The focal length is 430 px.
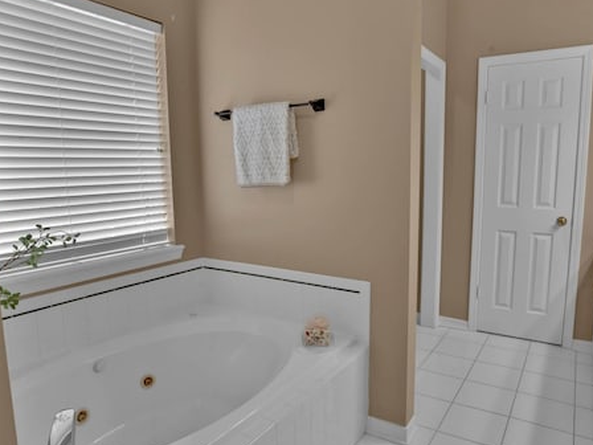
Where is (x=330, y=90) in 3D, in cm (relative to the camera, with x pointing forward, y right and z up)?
(204, 16, 63)

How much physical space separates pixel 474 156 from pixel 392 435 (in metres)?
2.07

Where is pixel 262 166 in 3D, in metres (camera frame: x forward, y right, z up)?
(2.24, -0.17, 0.29)

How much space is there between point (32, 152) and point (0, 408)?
138 cm

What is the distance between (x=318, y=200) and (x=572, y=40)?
211 cm

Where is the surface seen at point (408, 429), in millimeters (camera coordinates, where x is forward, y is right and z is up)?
(2032, 544, -1004)

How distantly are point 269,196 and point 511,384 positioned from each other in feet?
6.07

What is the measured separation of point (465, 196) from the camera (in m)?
3.23

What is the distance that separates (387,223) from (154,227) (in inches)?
50.9

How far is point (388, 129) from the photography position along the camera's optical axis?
189 cm

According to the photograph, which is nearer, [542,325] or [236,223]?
[236,223]

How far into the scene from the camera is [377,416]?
6.87 feet

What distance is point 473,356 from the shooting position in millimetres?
2895

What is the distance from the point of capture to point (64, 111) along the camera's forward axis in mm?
1982

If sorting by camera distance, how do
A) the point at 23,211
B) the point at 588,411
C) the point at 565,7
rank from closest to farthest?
the point at 23,211, the point at 588,411, the point at 565,7

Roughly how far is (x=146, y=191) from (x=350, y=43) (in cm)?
131

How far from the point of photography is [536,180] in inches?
116

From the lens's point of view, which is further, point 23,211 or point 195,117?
point 195,117

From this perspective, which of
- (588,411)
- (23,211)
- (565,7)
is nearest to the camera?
(23,211)

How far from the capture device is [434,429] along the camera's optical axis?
83.8 inches

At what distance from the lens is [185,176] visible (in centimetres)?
256

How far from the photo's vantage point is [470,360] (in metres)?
2.84
